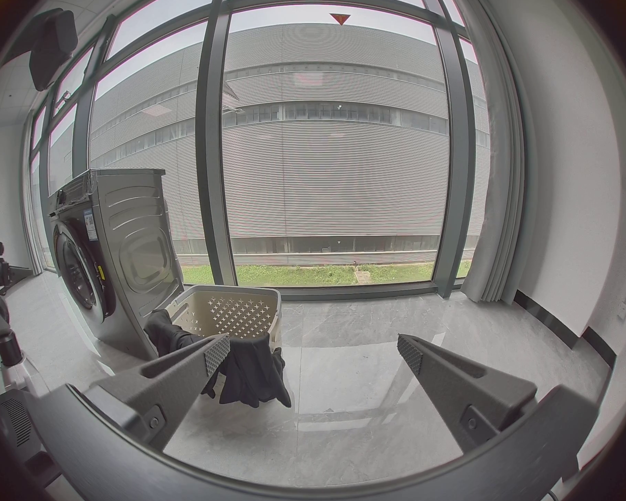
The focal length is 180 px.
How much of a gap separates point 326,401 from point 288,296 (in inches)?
26.33

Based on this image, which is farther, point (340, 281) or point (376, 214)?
point (340, 281)

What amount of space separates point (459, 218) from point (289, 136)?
111.0 centimetres

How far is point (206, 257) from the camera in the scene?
1078 millimetres

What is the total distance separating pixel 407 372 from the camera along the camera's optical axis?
0.601 m

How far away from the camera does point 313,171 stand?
0.929m

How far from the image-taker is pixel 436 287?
1125 millimetres

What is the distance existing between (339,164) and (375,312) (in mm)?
870

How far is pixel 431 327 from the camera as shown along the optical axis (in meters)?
0.834

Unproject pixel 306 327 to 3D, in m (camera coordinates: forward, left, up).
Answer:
(0.896, 0.031, -0.405)

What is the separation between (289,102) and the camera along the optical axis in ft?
2.558

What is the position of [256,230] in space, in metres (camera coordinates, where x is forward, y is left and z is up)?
(1.036, 0.338, 0.117)

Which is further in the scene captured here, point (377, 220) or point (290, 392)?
point (377, 220)

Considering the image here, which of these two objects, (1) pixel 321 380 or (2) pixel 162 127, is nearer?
(1) pixel 321 380

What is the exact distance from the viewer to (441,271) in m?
1.092

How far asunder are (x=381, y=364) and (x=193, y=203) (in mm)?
1321

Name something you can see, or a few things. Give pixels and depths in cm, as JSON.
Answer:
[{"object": "basket", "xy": [228, 312], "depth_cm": 64.7}]

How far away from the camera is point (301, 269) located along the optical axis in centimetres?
113.3
